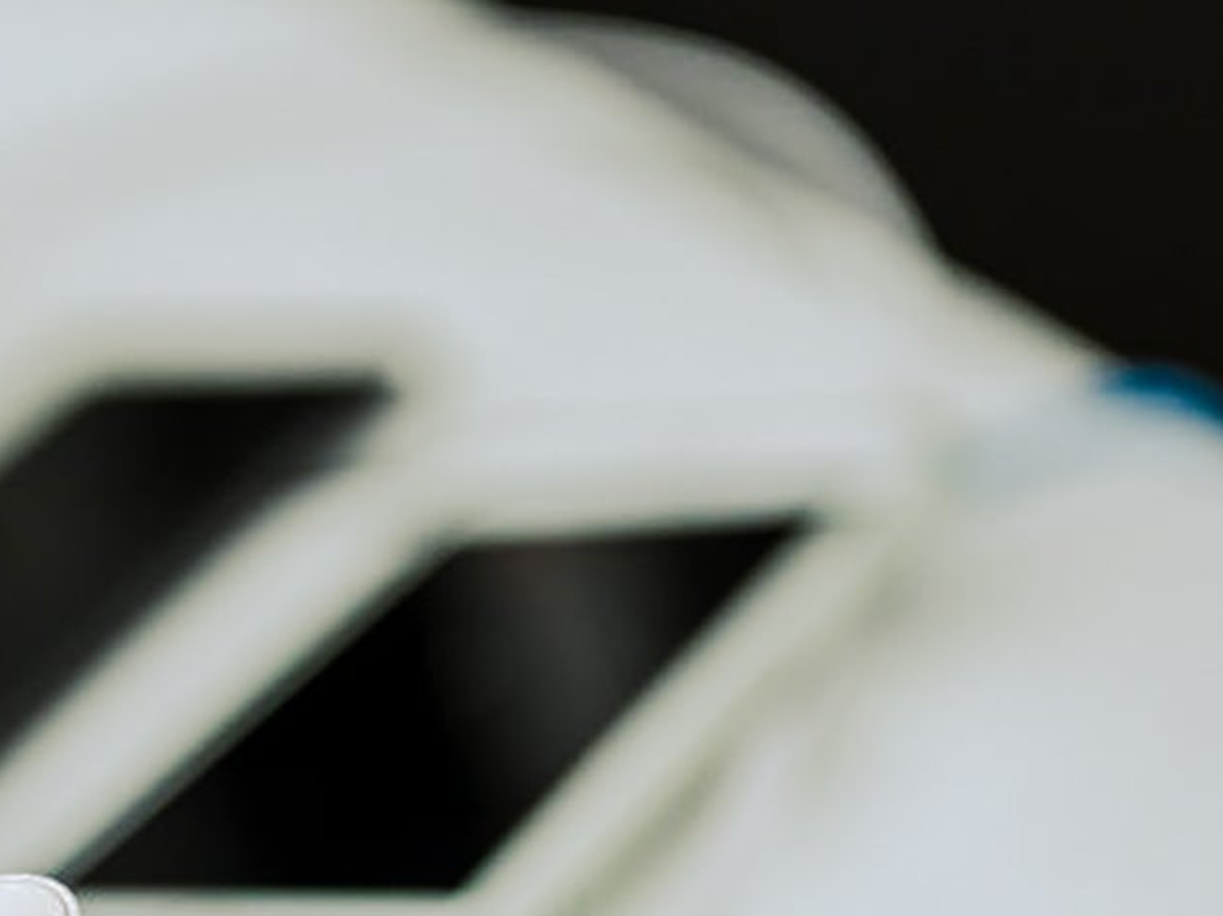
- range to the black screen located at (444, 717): 57 centimeters
